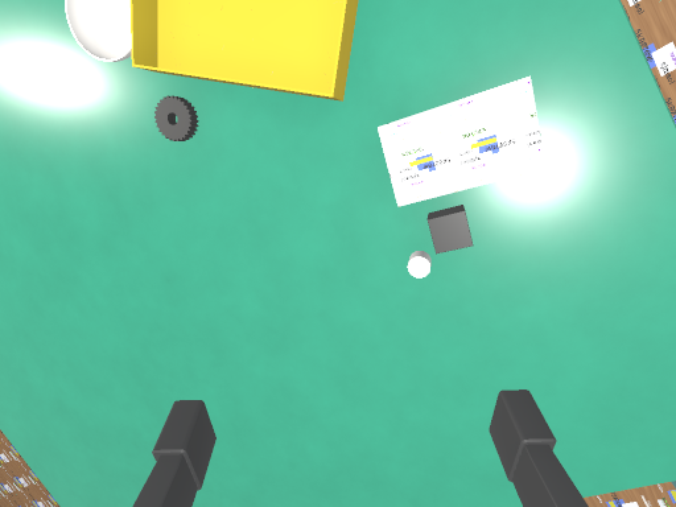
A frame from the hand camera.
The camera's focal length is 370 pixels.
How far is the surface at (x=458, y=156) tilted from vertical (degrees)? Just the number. 90
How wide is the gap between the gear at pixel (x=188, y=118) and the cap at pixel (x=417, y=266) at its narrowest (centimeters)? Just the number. 27.5
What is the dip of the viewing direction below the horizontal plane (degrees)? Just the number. 67
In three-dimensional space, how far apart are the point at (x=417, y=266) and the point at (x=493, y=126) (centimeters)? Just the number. 14.3
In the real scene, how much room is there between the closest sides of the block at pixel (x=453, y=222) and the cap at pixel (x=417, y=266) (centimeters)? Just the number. 1.3
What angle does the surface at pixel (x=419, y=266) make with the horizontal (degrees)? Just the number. 1
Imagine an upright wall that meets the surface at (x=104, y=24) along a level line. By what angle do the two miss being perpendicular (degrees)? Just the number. 0
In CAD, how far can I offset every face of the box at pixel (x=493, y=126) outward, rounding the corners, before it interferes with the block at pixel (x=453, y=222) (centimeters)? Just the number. 1.6
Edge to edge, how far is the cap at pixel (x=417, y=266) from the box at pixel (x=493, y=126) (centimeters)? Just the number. 5.3
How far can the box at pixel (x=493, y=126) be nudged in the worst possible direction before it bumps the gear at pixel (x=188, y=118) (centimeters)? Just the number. 20.4
